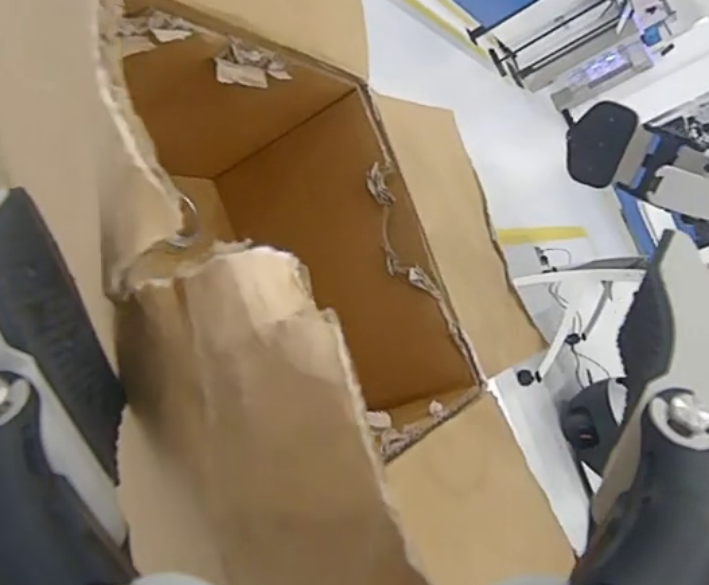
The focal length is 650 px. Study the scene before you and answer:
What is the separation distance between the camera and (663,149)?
411mm

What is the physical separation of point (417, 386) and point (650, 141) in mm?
229

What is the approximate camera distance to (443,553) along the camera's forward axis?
31.8 cm

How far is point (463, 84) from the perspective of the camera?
13.260 feet

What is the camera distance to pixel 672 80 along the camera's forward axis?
21.580 ft

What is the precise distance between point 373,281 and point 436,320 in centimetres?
5.4

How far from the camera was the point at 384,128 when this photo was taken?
464 millimetres

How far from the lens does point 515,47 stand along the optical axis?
4967mm

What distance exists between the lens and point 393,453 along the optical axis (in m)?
0.322

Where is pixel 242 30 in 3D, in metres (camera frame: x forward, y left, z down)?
(0.340, 0.062, -0.145)

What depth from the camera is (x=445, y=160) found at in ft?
1.745

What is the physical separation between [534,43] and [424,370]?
516.0cm

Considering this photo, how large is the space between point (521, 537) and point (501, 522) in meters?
0.024

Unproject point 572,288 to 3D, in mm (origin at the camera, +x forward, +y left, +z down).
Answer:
(3678, -1238, -24)

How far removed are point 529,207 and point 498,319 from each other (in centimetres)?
379.3

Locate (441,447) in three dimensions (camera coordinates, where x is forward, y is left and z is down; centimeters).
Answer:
(36.2, -4.8, 8.4)

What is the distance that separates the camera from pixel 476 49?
4.657 meters
